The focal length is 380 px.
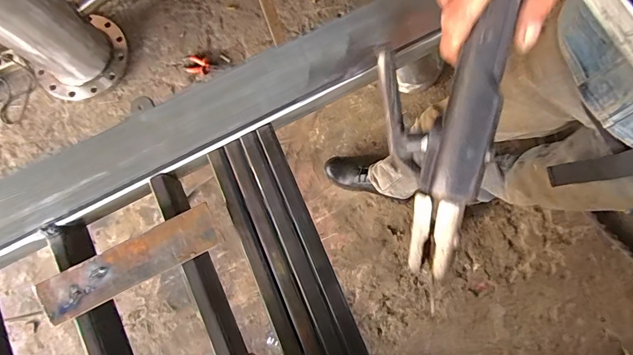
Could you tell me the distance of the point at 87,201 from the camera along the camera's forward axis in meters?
0.296

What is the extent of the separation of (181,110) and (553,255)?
1296 millimetres

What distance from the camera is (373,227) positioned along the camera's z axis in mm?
1249

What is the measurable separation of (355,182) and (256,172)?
921 millimetres

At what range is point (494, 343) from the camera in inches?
45.88

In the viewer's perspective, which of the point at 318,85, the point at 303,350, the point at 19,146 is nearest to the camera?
the point at 303,350

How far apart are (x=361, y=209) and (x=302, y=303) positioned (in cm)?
99.7

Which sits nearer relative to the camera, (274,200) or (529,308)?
(274,200)

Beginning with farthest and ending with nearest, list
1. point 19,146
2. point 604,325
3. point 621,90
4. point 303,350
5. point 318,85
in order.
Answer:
point 19,146 > point 604,325 > point 621,90 > point 318,85 > point 303,350

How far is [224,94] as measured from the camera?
11.90 inches

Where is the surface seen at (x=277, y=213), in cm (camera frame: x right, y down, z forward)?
(-3.0, 2.8, 29.2)

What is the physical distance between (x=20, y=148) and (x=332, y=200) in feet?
3.704

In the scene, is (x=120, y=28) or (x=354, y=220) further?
(x=120, y=28)

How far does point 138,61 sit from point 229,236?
2.464ft

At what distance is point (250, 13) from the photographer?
143.1cm

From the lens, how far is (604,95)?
0.403m

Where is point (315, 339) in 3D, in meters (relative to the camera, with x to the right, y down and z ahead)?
(0.000, 0.118, 0.278)

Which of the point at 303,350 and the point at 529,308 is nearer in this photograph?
the point at 303,350

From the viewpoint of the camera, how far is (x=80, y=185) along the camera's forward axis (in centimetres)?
29.8

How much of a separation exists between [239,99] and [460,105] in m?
0.169

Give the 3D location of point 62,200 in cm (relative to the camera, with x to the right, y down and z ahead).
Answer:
(-19.2, 1.7, 29.6)

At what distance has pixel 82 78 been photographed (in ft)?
4.532

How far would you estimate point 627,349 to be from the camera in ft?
3.706
